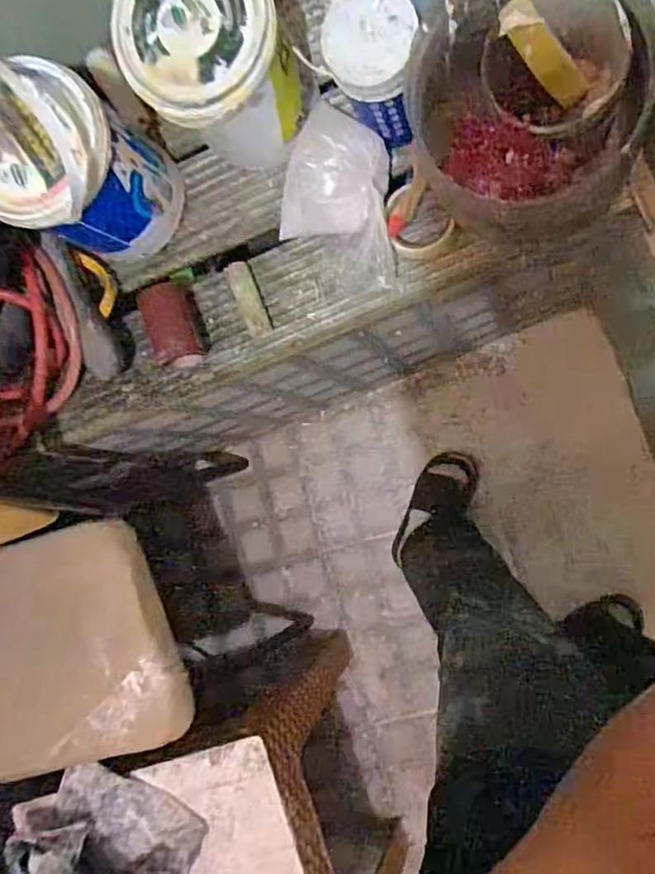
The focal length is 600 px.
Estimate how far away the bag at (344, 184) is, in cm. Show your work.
Endpoints: (327, 101), (338, 286)
Real span ≈ 22.9 cm
Apparent span = √((338 - 327)² + (286 - 101)²) = 185 px
Depth = focal length × real span / apparent span = 600 × 22.9 / 185 = 74.3 cm
